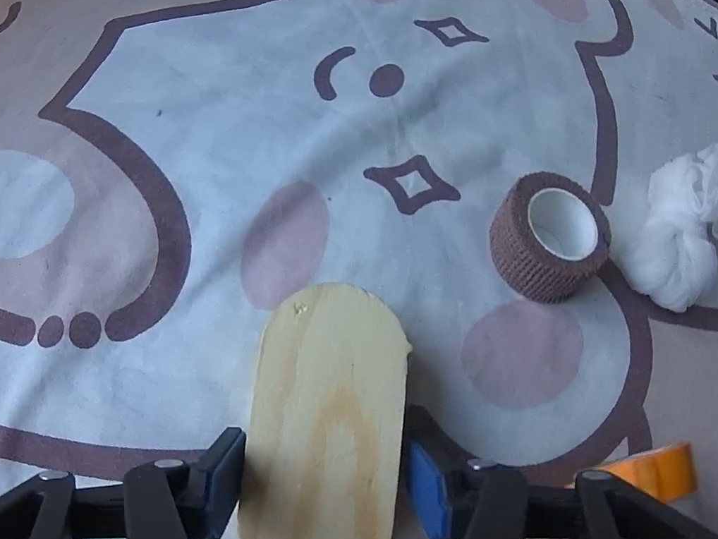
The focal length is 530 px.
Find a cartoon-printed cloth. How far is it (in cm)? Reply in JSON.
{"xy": [219, 96], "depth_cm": 21.0}
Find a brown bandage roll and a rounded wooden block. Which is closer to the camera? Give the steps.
Brown bandage roll: at (548, 235), depth ≈ 17.8 cm
Rounded wooden block: at (329, 395), depth ≈ 14.5 cm
Depths: 14.5 < 17.8
Closer: rounded wooden block
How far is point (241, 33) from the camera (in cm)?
22.4
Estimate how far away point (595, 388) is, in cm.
18.1
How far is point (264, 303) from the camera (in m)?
0.183
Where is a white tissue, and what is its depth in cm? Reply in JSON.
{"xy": [670, 261], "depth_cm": 17.4}
